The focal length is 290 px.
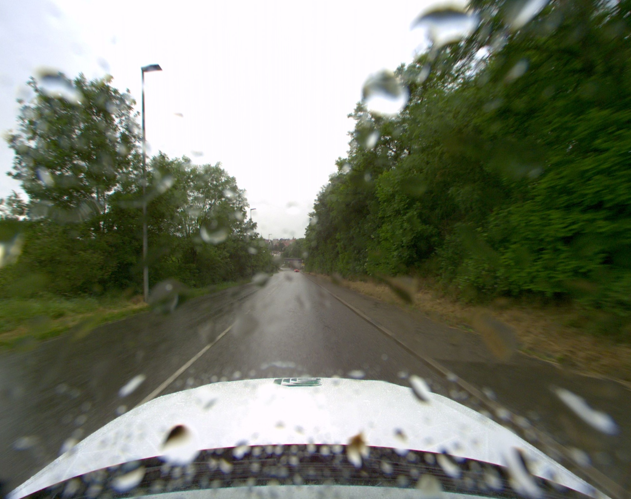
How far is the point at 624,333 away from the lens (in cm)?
477

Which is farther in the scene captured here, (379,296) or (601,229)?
(379,296)

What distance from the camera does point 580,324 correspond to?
5.61 meters

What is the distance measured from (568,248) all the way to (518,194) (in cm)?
293

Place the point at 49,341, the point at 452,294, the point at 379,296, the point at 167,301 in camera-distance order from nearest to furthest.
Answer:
the point at 49,341, the point at 452,294, the point at 167,301, the point at 379,296

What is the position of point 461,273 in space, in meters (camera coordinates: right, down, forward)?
(4.79, 0.82, 9.99)

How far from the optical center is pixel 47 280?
31.9ft

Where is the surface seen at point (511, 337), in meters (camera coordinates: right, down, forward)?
(3.97, 1.78, 6.16)

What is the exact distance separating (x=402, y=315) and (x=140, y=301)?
10.6 meters

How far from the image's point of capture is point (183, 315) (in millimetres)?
9526

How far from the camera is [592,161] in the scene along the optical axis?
5664mm

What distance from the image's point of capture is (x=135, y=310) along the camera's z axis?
9985mm

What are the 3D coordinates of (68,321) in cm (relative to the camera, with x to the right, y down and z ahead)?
(-691, 199, 745)

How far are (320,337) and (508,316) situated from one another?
446 cm

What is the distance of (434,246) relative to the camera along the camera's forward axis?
12858 millimetres

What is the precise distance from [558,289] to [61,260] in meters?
15.0

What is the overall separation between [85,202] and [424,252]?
48.7 ft

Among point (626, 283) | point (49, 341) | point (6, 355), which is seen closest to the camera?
point (626, 283)

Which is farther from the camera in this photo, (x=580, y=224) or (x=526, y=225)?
(x=526, y=225)

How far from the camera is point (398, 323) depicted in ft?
25.3

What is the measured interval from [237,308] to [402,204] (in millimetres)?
8498

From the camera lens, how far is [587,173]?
554 cm

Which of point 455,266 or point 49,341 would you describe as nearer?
point 49,341
